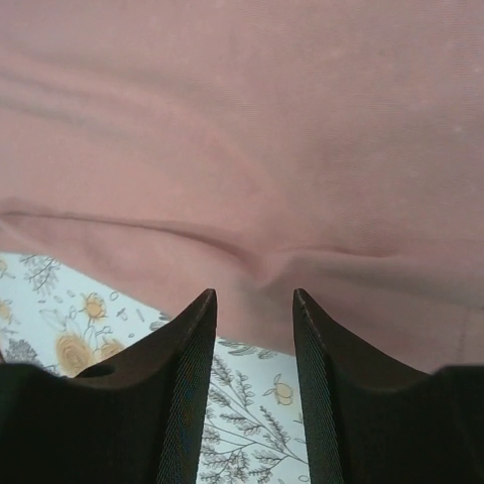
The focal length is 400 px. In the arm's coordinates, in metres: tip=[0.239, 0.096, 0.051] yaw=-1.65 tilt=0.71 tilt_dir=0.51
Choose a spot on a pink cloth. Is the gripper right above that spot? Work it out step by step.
Pink cloth: at (372, 155)
Spot straight below the gripper: (287, 268)
Gap right in the image: about 0.033 m
Gap up in the image: about 0.050 m
Image right, in the arm's axes = (cos(yaw), sin(yaw)) = (cos(-1.65), sin(-1.65)) = (-0.079, -0.997)
Image up, in the arm's axes = (-sin(yaw), cos(yaw)) = (0.997, -0.079)
Move = gap right * image right + gap up * image up = 0.033 * (-0.079, -0.997) + 0.050 * (0.997, -0.079) = (0.047, -0.037) m
New position = tip + move = (0.239, 0.096) + (0.047, -0.037) = (0.286, 0.059) m
Distance to move = sqrt(0.047^2 + (-0.037)^2) = 0.060 m
Lined up (within 0.02 m)? 0.060 >= 0.02, so no
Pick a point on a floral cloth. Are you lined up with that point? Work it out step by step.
Floral cloth: at (53, 318)
Spot straight below the gripper: (287, 268)
Gap right in the image: about -0.177 m
Gap up in the image: about -0.068 m
Image right, in the arm's axes = (cos(yaw), sin(yaw)) = (cos(-1.65), sin(-1.65)) = (-0.079, -0.997)
Image up, in the arm's axes = (-sin(yaw), cos(yaw)) = (0.997, -0.079)
Move = gap right * image right + gap up * image up = -0.177 * (-0.079, -0.997) + (-0.068) * (0.997, -0.079) = (-0.054, 0.182) m
New position = tip + move = (0.239, 0.096) + (-0.054, 0.182) = (0.185, 0.278) m
Distance to move = sqrt((-0.054)^2 + 0.182^2) = 0.190 m
Lined up (within 0.02 m)? 0.190 >= 0.02, so no
